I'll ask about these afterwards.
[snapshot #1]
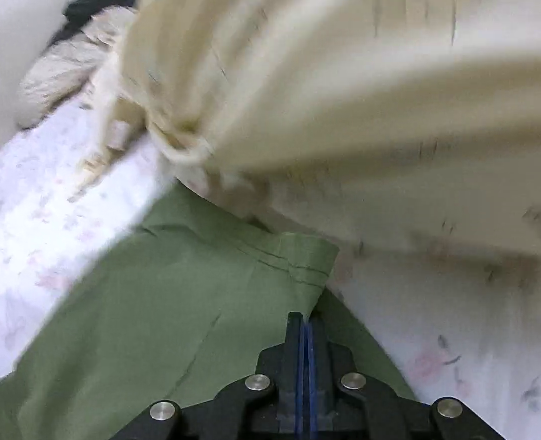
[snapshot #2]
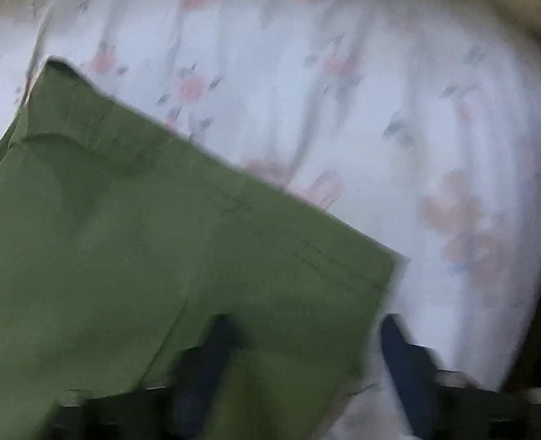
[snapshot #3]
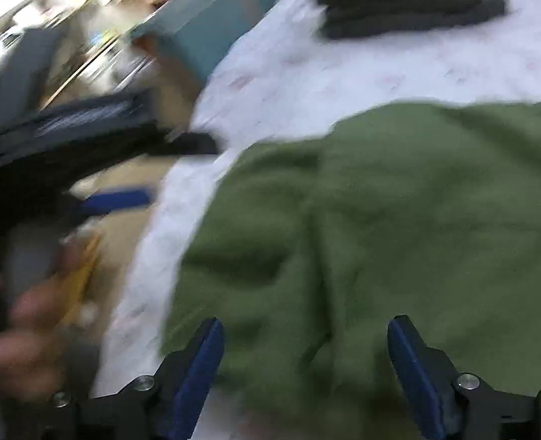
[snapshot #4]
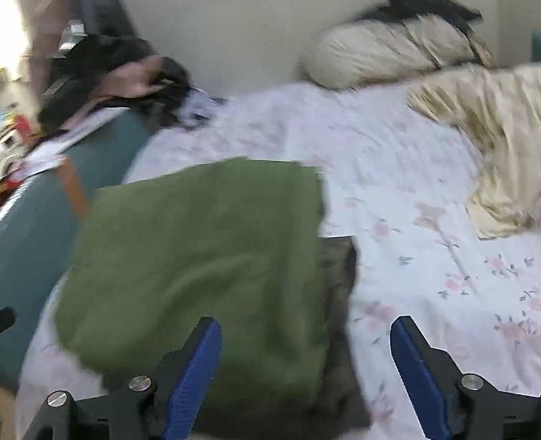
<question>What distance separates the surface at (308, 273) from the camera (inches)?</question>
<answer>about 7.8 inches</answer>
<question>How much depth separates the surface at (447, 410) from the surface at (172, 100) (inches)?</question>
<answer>about 35.7 inches</answer>
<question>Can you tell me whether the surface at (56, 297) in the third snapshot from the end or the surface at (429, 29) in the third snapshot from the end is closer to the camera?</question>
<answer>the surface at (56, 297) in the third snapshot from the end</answer>
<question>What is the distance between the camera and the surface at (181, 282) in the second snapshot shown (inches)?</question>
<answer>about 5.4 inches</answer>
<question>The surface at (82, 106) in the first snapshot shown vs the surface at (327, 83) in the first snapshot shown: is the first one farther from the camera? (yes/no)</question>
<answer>yes</answer>
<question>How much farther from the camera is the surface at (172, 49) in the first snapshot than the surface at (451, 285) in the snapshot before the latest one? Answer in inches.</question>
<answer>1.1 inches</answer>
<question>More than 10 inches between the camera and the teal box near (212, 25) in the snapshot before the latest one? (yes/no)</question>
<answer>yes</answer>
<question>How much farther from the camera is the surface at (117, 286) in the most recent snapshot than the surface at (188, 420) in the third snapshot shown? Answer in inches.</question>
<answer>6.8 inches</answer>
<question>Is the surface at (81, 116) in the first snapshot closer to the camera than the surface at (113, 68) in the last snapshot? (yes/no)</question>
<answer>yes</answer>
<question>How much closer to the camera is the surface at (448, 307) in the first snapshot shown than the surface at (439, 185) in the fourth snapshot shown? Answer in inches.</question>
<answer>13.0 inches</answer>
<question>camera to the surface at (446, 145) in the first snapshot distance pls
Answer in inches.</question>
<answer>about 3.7 inches</answer>
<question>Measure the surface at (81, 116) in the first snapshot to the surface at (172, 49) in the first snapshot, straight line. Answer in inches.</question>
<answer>about 24.3 inches</answer>
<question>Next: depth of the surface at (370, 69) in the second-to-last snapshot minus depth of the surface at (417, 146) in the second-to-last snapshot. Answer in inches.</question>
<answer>about 7.4 inches</answer>
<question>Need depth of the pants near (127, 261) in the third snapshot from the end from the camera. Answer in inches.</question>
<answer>about 5.4 inches</answer>
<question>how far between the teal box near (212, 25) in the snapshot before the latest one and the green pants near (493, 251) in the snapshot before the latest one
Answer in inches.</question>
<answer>about 27.5 inches</answer>
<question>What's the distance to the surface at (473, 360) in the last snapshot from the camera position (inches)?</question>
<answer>about 9.7 inches</answer>
